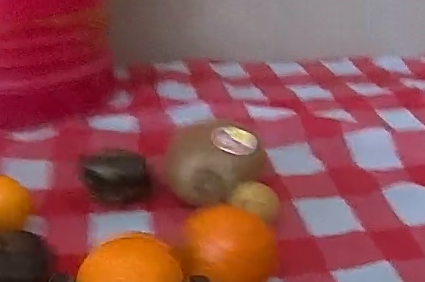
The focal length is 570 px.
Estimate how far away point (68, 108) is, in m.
0.407
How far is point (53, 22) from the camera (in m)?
0.380
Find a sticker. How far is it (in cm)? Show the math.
Pixel: (238, 141)
Endpoints: (214, 132), (256, 149)
Span in the image = sqrt((256 - 214)^2 + (149 - 132)^2) = 45 px
Actual span: about 2.4 cm
Depth = focal length * actual span / span in the image = 570 * 2.4 / 45 = 30.4 cm
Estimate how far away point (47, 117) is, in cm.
40.0
